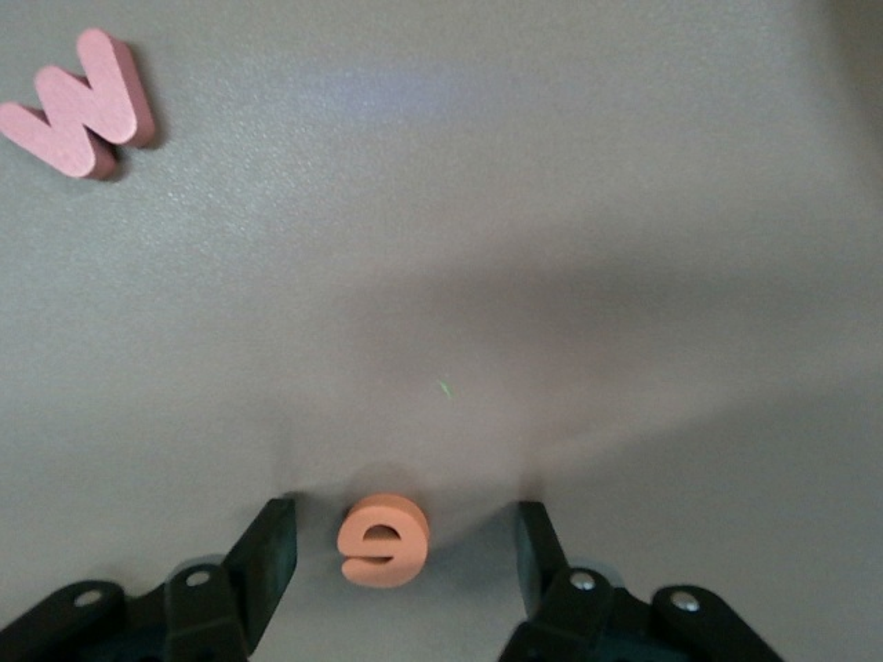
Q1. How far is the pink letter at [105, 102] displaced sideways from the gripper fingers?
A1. left: 7.1 cm

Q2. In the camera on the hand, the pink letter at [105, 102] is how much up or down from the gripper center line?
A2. up: 11.9 cm

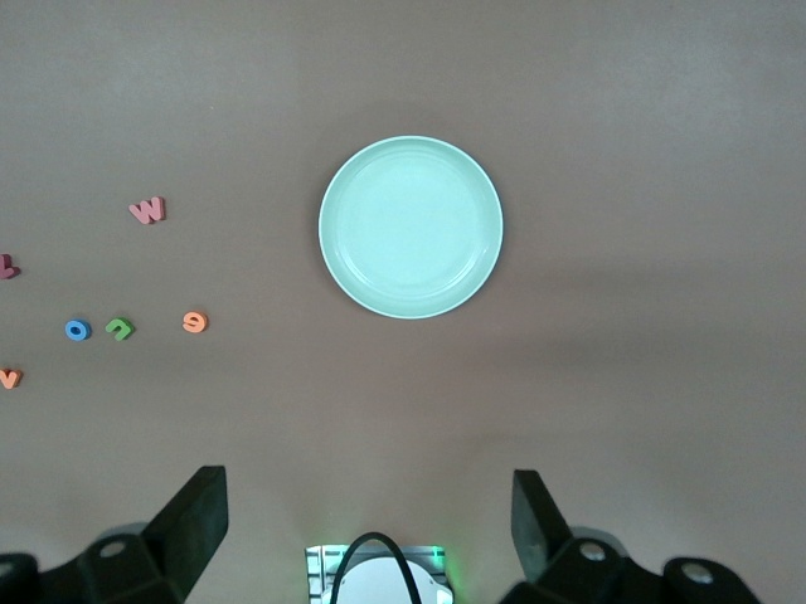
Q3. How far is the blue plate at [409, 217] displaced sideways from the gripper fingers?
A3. right: 1.9 cm

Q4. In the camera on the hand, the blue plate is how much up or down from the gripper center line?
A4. up: 11.1 cm

